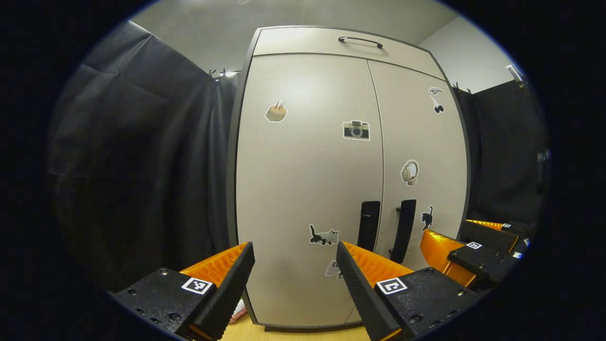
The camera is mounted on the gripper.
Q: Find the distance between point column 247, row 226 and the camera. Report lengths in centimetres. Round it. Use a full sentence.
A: From the viewpoint of this photo, point column 247, row 226 is 26 cm away.
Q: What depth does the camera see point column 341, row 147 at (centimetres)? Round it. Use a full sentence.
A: The distance from the camera to point column 341, row 147 is 27 cm.
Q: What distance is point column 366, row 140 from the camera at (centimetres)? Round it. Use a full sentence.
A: Measured from the camera, point column 366, row 140 is 27 cm away.
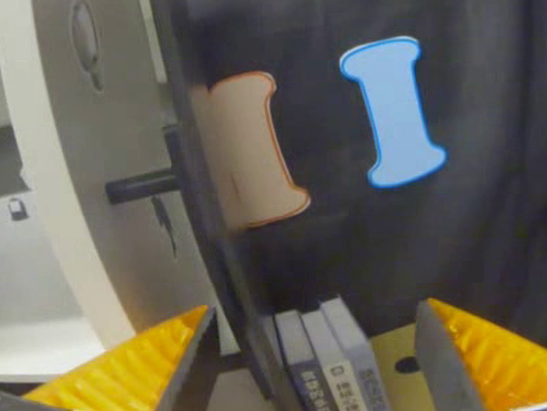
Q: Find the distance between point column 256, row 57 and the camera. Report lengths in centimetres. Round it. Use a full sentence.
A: From the viewpoint of this photo, point column 256, row 57 is 58 cm away.
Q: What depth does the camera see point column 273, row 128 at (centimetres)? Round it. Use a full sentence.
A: The distance from the camera to point column 273, row 128 is 60 cm.
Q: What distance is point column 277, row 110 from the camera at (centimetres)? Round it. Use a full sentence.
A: Measured from the camera, point column 277, row 110 is 60 cm away.
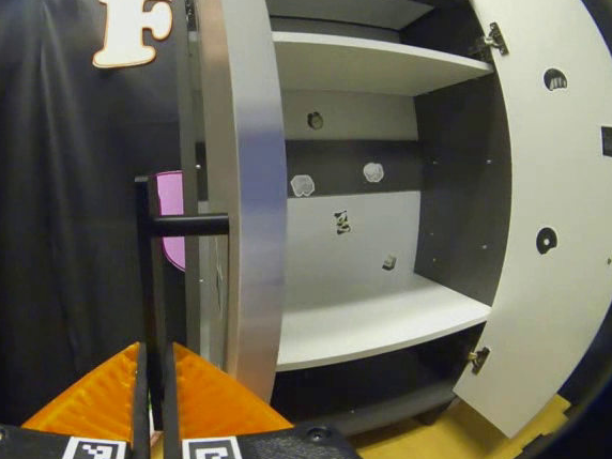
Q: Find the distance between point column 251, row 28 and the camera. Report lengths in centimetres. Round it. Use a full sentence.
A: From the viewpoint of this photo, point column 251, row 28 is 11 cm away.
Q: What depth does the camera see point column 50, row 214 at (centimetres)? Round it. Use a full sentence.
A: The distance from the camera to point column 50, row 214 is 72 cm.
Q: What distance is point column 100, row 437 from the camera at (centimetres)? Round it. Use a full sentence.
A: Measured from the camera, point column 100, row 437 is 6 cm away.
